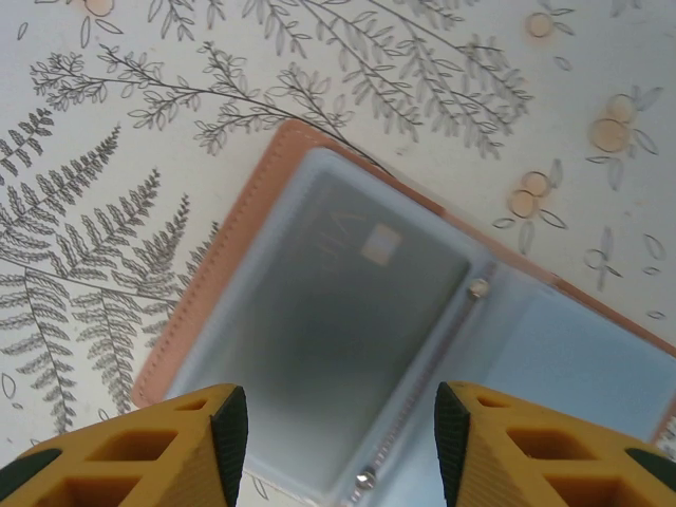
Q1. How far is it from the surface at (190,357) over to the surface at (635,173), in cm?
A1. 16.0

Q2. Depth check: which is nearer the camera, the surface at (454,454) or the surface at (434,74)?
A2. surface at (454,454)

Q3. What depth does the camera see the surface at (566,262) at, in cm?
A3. 14.0

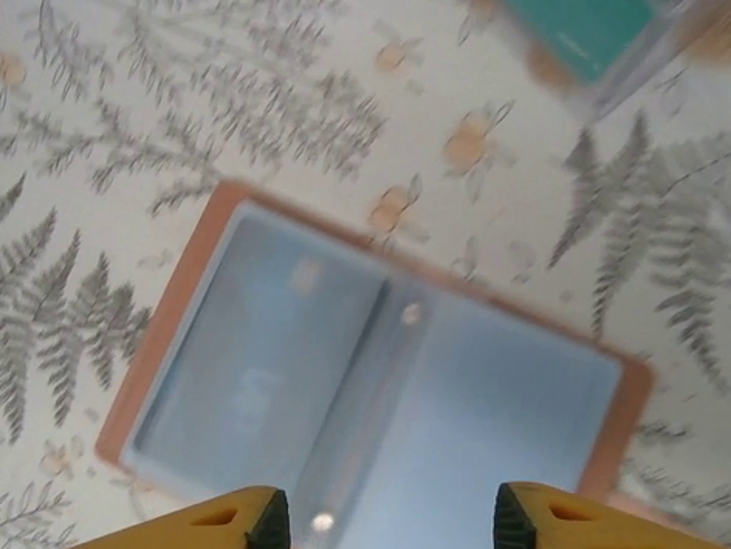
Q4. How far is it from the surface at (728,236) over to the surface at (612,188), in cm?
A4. 4.1

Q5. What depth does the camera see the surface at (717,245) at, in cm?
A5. 19.7

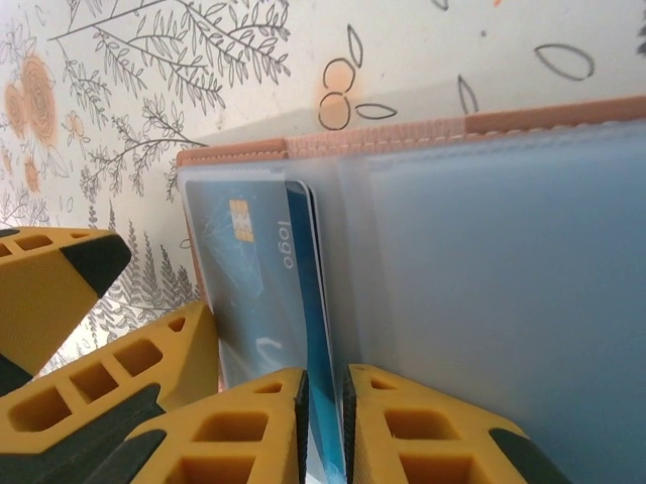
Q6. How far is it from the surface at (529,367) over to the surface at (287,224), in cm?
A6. 6.0

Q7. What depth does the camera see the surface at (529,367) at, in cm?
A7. 7.0

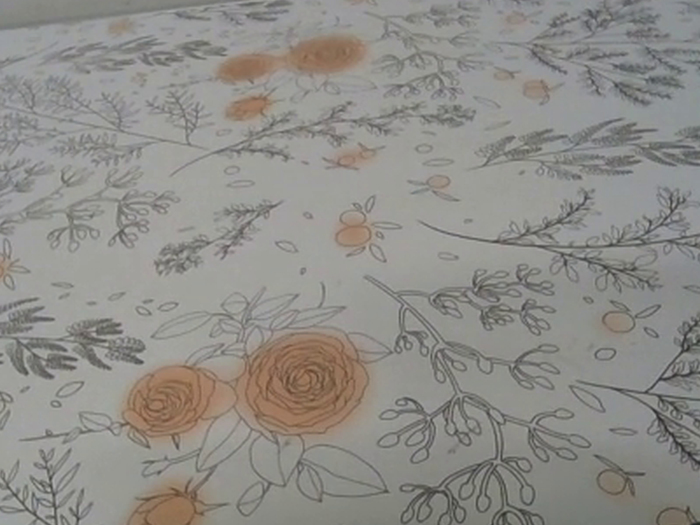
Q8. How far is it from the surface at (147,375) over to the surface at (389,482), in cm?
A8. 8.5

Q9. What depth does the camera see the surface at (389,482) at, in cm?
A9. 18.1

